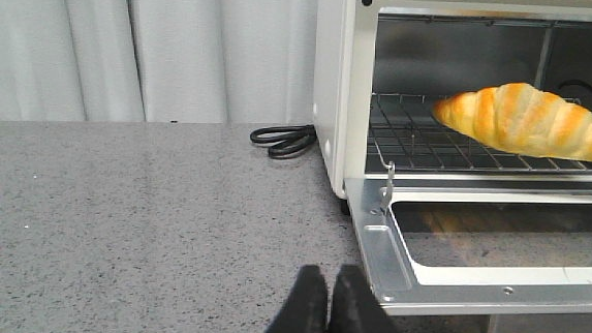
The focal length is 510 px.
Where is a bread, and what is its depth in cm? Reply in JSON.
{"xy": [515, 118], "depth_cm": 40.7}
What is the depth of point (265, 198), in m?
0.49
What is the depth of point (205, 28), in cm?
63.3
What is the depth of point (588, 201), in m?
0.43
